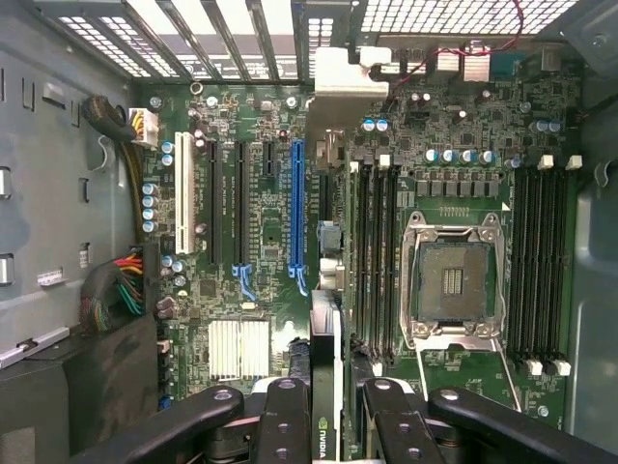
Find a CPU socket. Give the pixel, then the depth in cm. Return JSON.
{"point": [452, 280], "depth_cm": 28}
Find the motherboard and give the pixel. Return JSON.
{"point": [463, 126]}
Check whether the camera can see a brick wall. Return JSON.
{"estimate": false}
